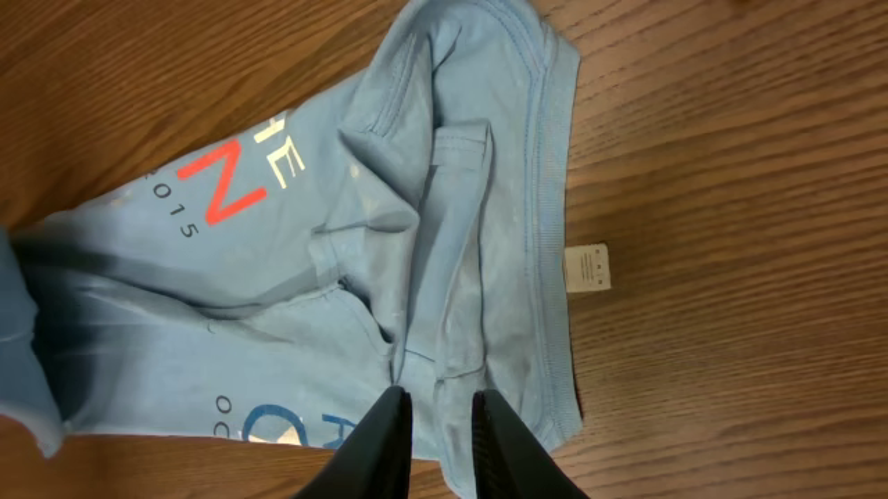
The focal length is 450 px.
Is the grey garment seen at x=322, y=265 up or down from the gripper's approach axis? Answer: down
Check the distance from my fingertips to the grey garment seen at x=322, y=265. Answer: 8.0 inches
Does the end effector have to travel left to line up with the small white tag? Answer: no
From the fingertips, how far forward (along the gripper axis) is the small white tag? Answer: 6.1 inches
